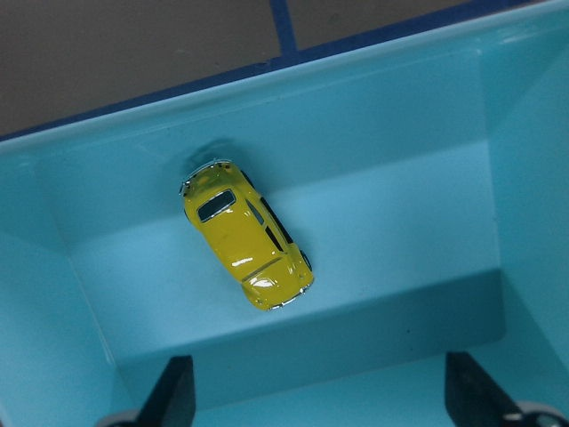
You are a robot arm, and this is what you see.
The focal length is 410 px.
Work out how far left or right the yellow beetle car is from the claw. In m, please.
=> left 0.042
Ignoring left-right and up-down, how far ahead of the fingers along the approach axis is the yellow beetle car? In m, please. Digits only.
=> 0.085
